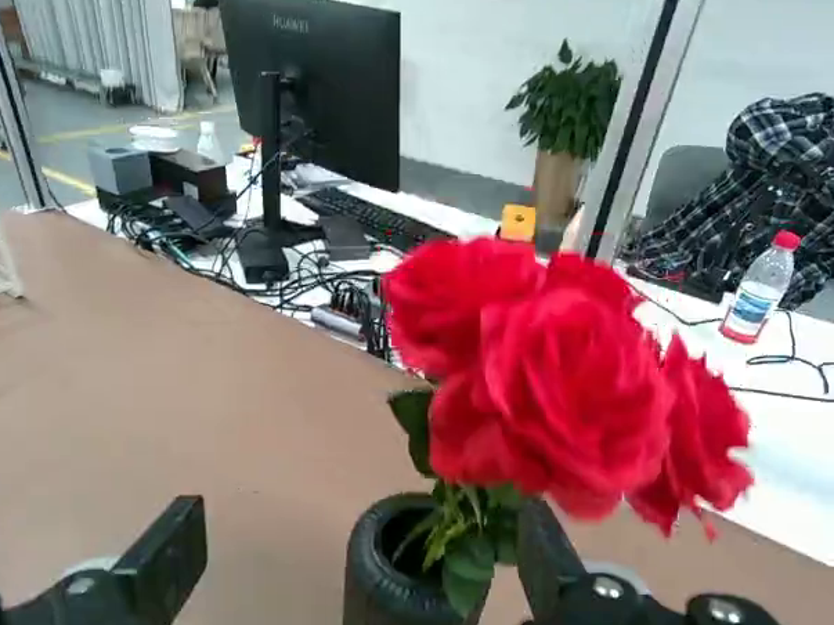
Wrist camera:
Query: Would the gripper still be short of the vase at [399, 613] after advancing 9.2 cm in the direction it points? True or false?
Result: True.
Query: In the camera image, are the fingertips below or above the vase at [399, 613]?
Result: Above.
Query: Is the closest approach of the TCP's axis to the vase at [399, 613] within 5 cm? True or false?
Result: False.
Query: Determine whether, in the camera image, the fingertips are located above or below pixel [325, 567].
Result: Above.
